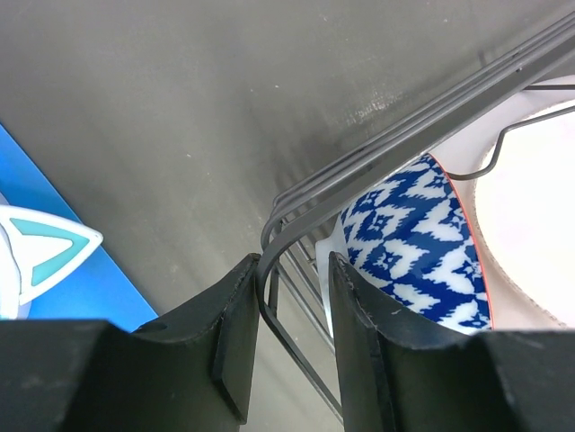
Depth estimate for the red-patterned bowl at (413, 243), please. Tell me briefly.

The distance between the lens and the red-patterned bowl at (413, 243) is 5.4 inches.

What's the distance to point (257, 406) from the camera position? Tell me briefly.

Point (257, 406) appears at a camera distance of 10.9 inches.

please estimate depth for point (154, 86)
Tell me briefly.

From where the picture was taken, point (154, 86) is about 7.5 inches away.

